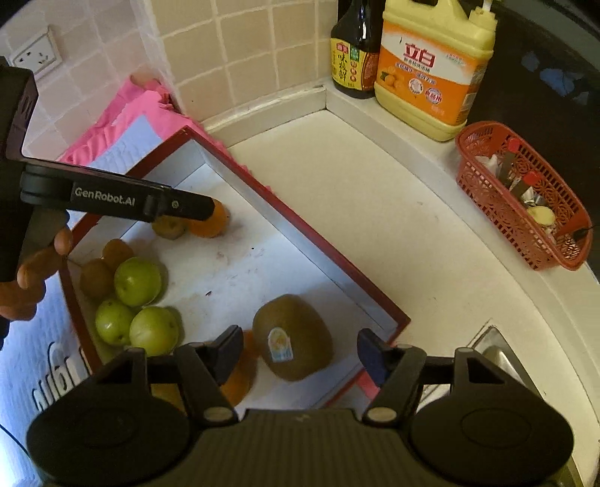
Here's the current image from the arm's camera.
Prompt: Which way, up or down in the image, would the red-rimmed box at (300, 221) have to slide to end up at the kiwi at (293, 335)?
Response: down

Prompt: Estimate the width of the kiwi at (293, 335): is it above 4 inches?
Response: no

